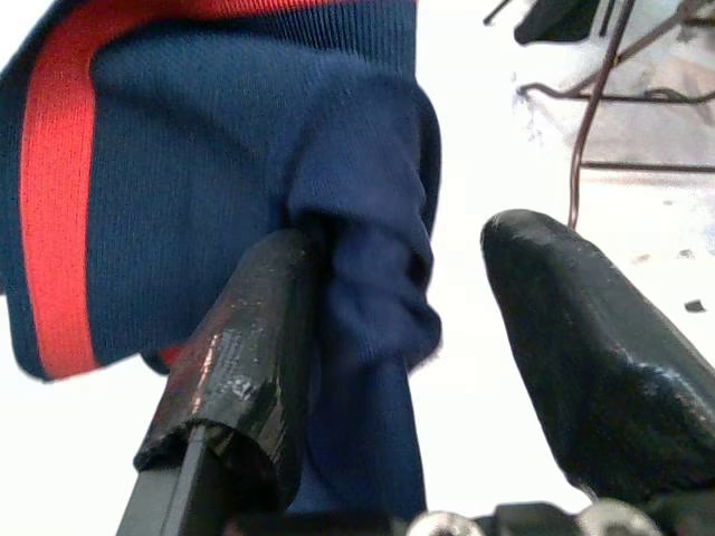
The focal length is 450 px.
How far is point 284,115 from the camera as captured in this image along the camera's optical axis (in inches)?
3.43

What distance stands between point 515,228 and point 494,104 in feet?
3.206

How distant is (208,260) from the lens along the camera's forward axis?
4.10 inches

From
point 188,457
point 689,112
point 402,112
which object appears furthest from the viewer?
point 689,112

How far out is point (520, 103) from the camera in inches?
38.10

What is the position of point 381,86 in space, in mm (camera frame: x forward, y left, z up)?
(84, -4, 33)

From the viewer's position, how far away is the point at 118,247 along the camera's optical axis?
0.103 metres

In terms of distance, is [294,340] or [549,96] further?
[549,96]

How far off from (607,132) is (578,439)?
40.20 inches

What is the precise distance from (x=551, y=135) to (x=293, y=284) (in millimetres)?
982

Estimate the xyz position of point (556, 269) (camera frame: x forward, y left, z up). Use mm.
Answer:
(71, -31, -1)

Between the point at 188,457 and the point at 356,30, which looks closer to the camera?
the point at 188,457

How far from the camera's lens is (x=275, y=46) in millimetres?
89

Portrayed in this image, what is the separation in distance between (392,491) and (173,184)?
0.260 ft

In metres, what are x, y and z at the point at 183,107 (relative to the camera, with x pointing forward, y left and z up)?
(0.093, 0.036, 0.032)

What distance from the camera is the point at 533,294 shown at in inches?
2.98

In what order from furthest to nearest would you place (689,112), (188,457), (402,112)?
(689,112)
(402,112)
(188,457)

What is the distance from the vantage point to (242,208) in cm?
10.0

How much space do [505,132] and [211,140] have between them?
3.079 feet

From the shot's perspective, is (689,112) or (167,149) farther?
(689,112)

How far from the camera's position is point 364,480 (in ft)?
0.287

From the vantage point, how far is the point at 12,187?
9.8 cm

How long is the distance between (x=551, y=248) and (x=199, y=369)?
0.188ft
